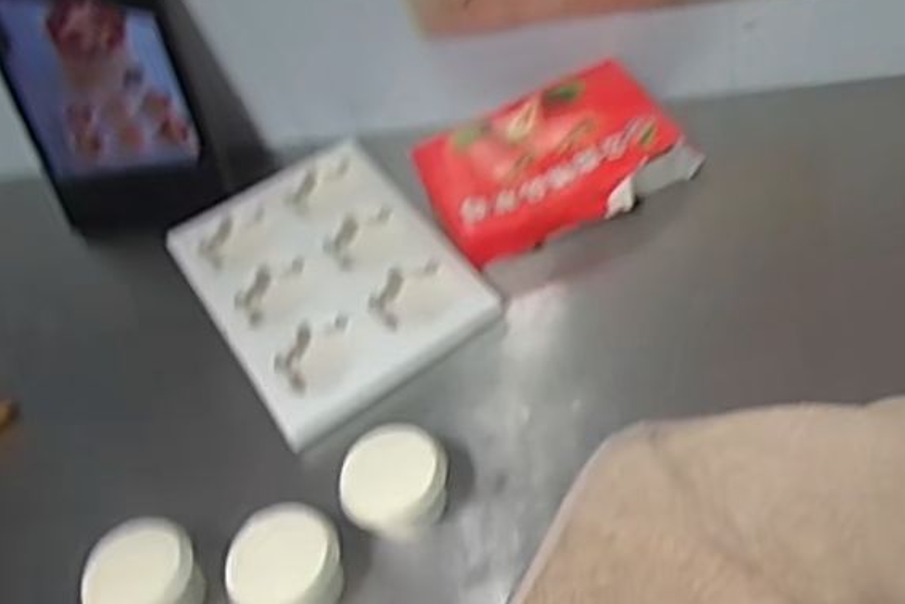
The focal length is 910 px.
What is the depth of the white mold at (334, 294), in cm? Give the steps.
Opposite edges: (231, 353), (431, 221)
Physical span ≈ 18.8 cm
Span in pixels = √((431 - 231)² + (353 - 221)²) = 240 px
Depth = focal length · physical span / span in pixels = 910 · 18.8 / 240 = 71.3 cm
